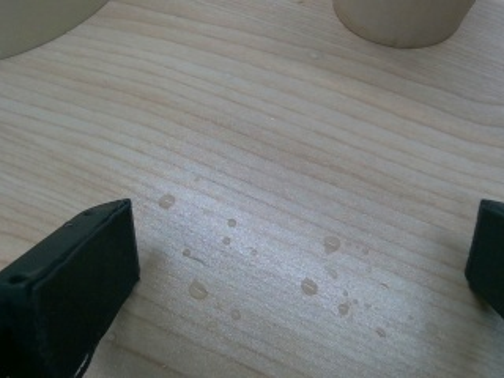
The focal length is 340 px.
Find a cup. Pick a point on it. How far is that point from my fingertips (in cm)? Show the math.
Where the fingertips would meet: at (297, 208), depth ≈ 11.2 cm
Cup: at (403, 24), depth ≈ 12.6 cm
Forward = object depth - fingertip depth = 12.6 - 11.2 = 1.4 cm
Right of the fingertips ≈ 4.1 cm
Down from the fingertips ≈ -6.8 cm
Distance = √(forward² + right² + down²) = √(1.4² + 4.1² + (-6.8)²) = 8.1 cm
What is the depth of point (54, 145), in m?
0.12
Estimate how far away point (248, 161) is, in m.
0.11
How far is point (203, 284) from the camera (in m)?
0.10
